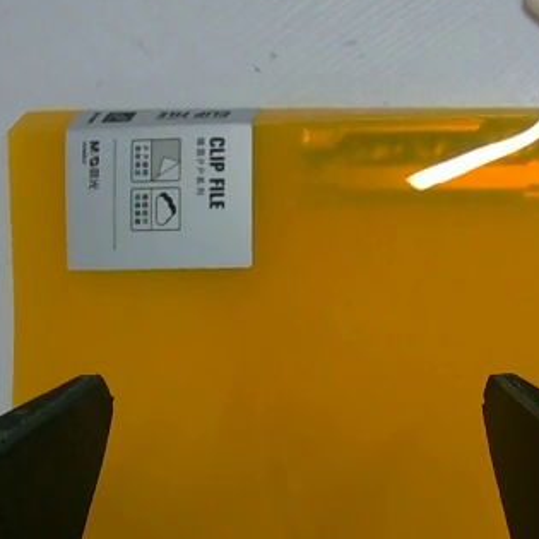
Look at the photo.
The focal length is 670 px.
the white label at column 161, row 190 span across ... 6.9 cm
